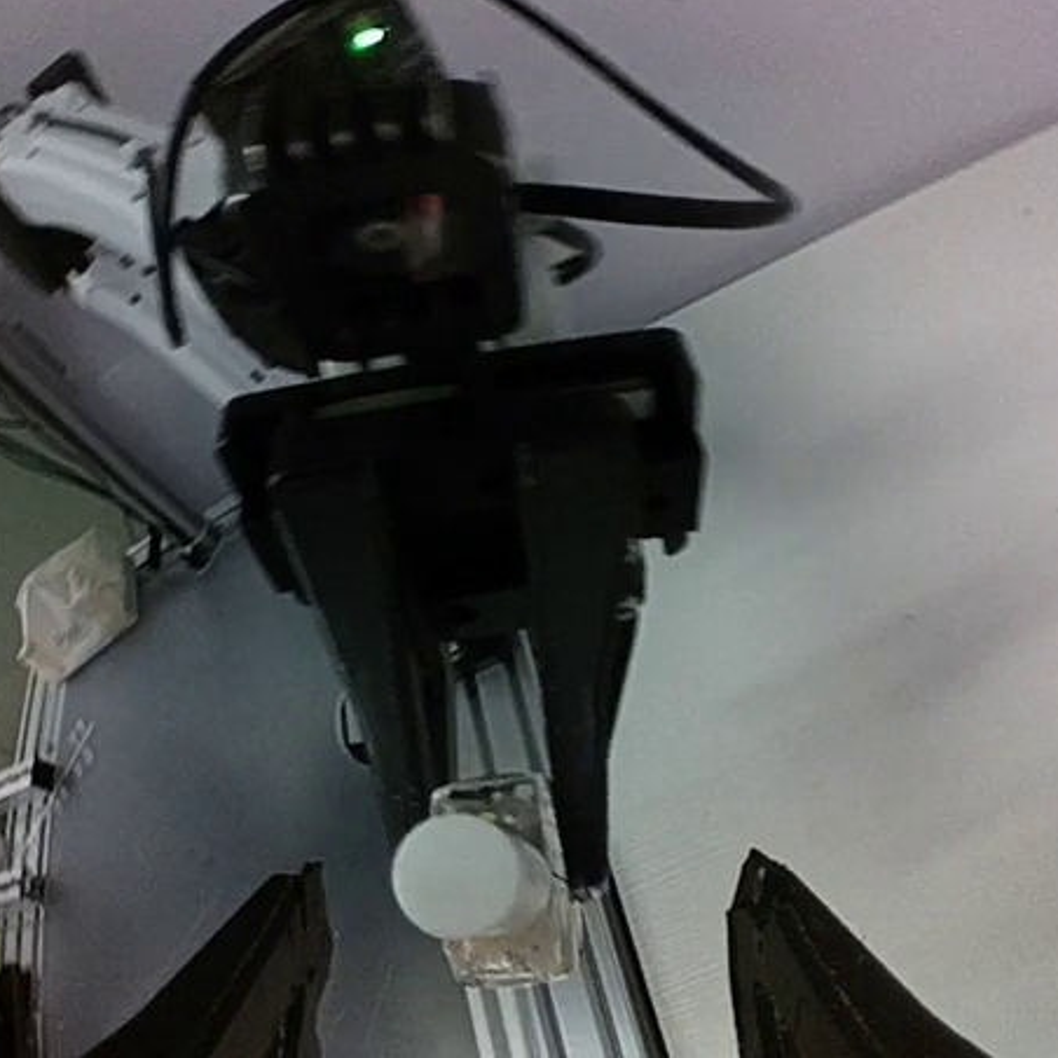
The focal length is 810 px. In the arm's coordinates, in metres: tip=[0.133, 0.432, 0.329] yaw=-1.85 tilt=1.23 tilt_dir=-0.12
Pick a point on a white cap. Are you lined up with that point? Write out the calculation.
White cap: at (469, 881)
Going straight down, the gripper lands at: (822, 1017)
Offset right in the image ≈ -0.014 m
Offset up in the image ≈ 0.005 m
Image right, in the arm's axes = (cos(yaw), sin(yaw)) = (cos(-1.85), sin(-1.85)) = (-0.276, -0.961)
Image up, in the arm's axes = (-sin(yaw), cos(yaw)) = (0.961, -0.276)
Move = offset right × image right + offset up × image up = -0.014 × (-0.276, -0.961) + 0.005 × (0.961, -0.276) = (0.009, 0.012) m
New position = tip + move = (0.133, 0.432) + (0.009, 0.012) = (0.142, 0.444) m
Length of the move = √(0.009² + 0.012²) = 0.015 m
Lined up (within 0.02 m)? 0.015 < 0.02, so yes
